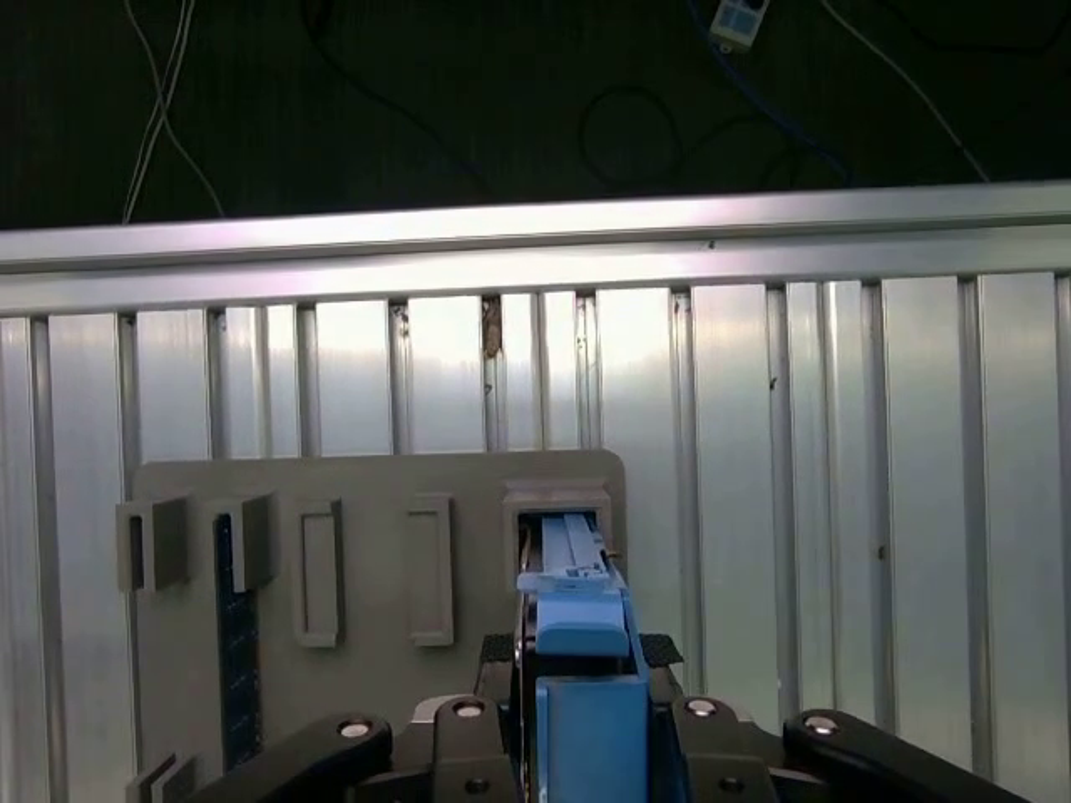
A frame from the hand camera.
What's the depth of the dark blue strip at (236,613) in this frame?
25.8 cm
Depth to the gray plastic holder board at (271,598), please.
27.3 cm
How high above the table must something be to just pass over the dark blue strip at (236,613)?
3.2 cm
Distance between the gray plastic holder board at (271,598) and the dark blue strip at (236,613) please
1.8 cm
